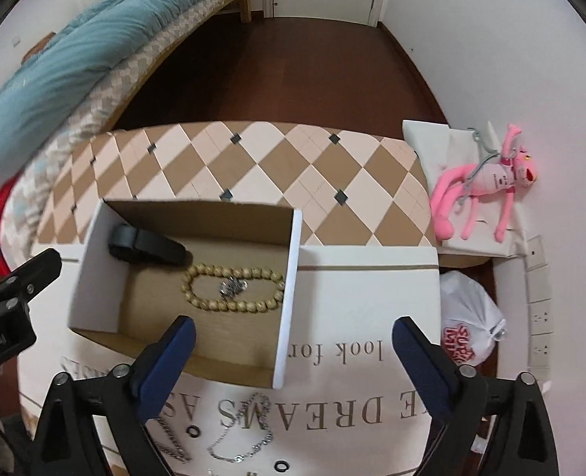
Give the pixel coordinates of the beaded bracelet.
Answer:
[233, 289]

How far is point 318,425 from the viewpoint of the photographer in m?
0.17

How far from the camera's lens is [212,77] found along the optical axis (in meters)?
1.02

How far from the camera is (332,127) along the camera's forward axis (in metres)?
0.90

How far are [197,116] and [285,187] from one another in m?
0.90

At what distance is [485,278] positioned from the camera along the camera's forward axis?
0.61m

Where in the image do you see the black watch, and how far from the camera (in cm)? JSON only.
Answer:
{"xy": [147, 249], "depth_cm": 18.1}

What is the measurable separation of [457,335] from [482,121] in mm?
724

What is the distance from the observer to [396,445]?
0.16 metres

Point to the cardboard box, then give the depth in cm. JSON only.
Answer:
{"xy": [289, 297], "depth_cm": 14.5}

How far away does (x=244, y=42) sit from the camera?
119.5cm

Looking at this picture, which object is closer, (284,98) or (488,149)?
(488,149)

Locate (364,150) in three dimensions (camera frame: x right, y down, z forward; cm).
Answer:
(8.7, -10.7, 27.8)

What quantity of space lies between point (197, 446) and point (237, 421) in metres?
0.05

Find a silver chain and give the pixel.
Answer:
(243,433)

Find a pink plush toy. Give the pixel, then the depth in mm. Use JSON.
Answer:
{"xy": [491, 181], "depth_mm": 493}

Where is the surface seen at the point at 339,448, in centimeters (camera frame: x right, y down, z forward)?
(4.3, 19.2, 16.1)

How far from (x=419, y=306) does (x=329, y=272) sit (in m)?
0.10

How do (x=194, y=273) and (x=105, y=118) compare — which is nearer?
(x=194, y=273)

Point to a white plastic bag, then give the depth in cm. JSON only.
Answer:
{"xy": [469, 325], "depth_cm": 46.5}

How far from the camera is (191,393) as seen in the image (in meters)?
0.18

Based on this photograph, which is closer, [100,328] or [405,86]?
[100,328]

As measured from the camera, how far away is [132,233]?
0.579 ft
